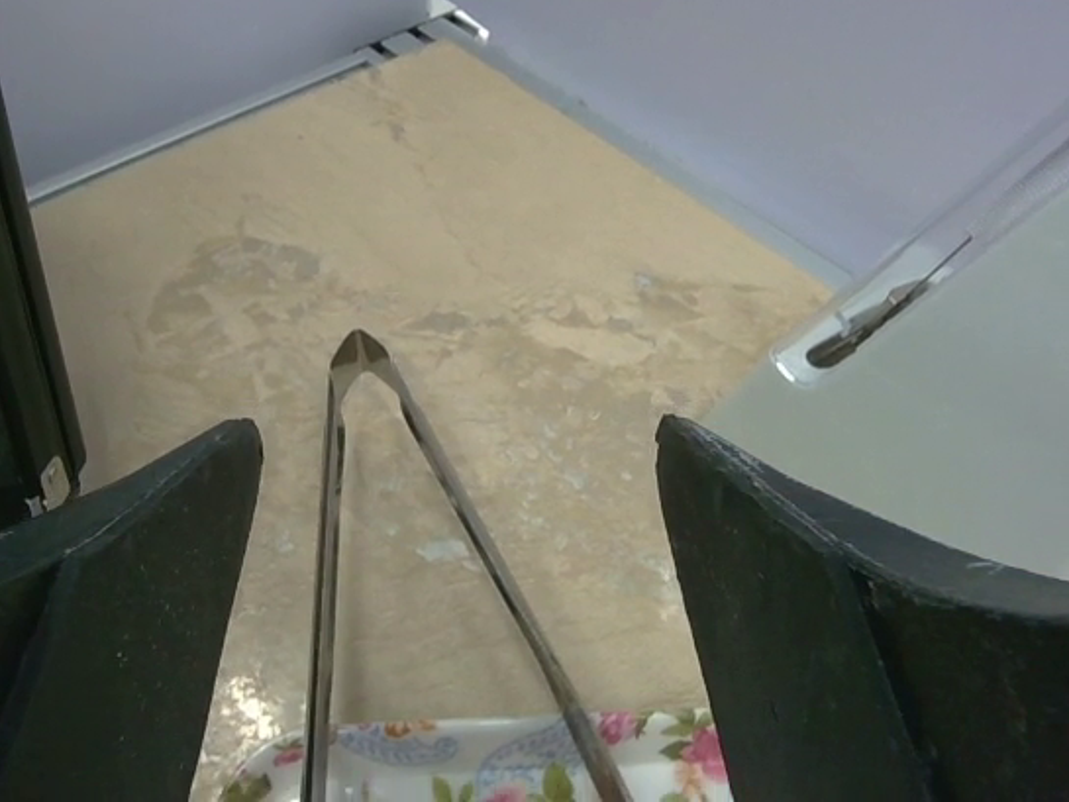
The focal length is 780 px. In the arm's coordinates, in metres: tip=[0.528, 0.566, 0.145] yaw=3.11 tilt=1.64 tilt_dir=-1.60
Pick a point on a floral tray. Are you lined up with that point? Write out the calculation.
Floral tray: pixel (410, 761)
Spot straight below the gripper: (443, 660)
Error right in the picture ≈ -0.008 m
Error up in the picture ≈ -0.029 m
Picture right, in the arm's axes = (cos(yaw), sin(yaw)) = (cos(3.11), sin(3.11)) = (-1.000, 0.032)
Picture up, in the arm's axes = (-sin(yaw), cos(yaw)) = (-0.032, -1.000)
Move = error right * picture right + error up * picture up = -0.008 * (-1.000, 0.032) + (-0.029) * (-0.032, -1.000) = (0.009, 0.029) m
New position = tip + move = (0.528, 0.566) + (0.009, 0.029) = (0.537, 0.595) m
Distance to move = sqrt(0.009^2 + 0.029^2) = 0.030 m
Lined up (within 0.02 m)? 0.030 >= 0.02, so no
